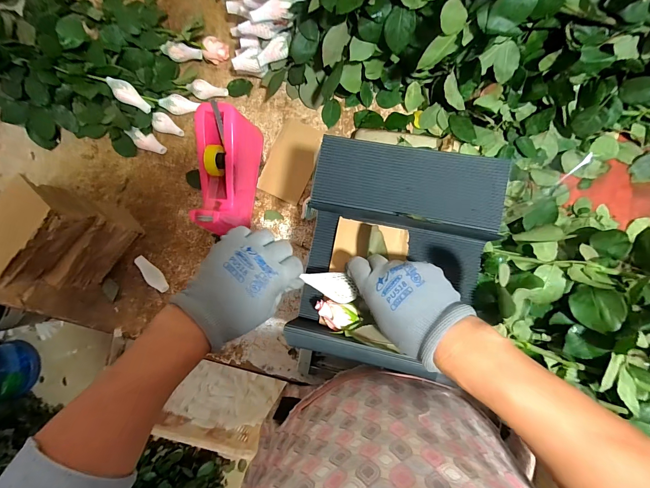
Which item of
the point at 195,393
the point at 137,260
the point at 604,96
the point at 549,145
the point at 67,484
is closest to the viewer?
the point at 67,484

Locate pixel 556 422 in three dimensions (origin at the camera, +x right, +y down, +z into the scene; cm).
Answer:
(17.2, 13.2, 22.3)

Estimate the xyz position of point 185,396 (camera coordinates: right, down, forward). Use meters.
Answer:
(-0.492, 0.537, 1.054)

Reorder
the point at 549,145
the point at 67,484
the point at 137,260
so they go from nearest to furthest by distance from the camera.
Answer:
the point at 67,484 → the point at 549,145 → the point at 137,260

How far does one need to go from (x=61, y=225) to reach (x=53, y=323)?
1300 millimetres

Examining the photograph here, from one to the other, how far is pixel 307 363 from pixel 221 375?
0.733 meters

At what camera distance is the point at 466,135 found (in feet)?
1.596

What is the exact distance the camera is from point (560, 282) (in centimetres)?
34.9

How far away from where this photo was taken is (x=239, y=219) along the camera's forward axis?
51.7 centimetres

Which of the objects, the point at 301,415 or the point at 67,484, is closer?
the point at 67,484

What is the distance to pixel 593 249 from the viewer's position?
374mm

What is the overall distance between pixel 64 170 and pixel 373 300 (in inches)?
26.57

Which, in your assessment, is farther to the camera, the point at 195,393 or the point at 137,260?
the point at 195,393

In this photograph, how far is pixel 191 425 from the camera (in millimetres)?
1018

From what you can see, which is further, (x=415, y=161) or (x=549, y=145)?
(x=549, y=145)

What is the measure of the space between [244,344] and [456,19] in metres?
0.568

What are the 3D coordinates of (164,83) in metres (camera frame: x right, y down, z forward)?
(-0.311, -0.311, 0.579)

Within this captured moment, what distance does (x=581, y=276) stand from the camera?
0.340m

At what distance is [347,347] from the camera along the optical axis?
1.131 ft

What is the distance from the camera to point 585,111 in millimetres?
426

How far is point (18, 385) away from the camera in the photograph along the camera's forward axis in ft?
4.222

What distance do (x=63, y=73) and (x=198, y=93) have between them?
244 millimetres

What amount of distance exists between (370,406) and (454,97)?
451mm
